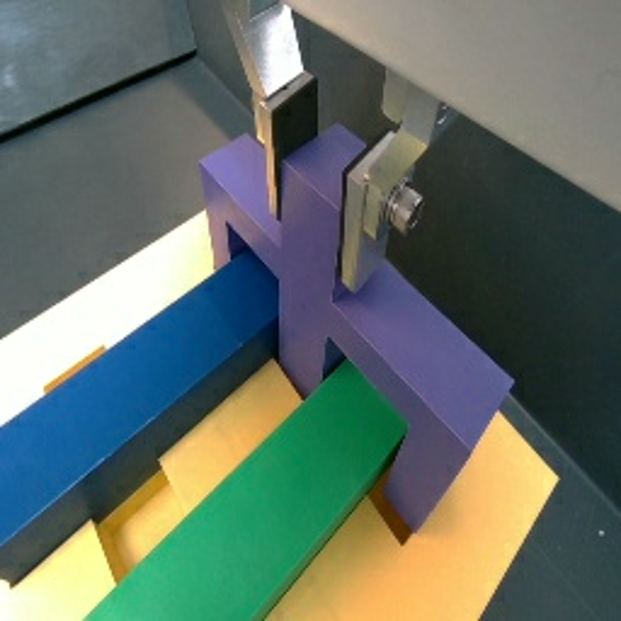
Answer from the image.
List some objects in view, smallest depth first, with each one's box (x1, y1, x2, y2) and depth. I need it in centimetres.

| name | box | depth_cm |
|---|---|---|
| green block | [87, 361, 408, 621] | 14.3 |
| blue block | [0, 252, 279, 582] | 15.3 |
| yellow wooden board | [0, 522, 114, 621] | 15.8 |
| yellow wooden board | [269, 415, 558, 621] | 16.9 |
| yellow wooden board | [160, 361, 301, 512] | 19.2 |
| yellow wooden board | [0, 213, 213, 425] | 22.5 |

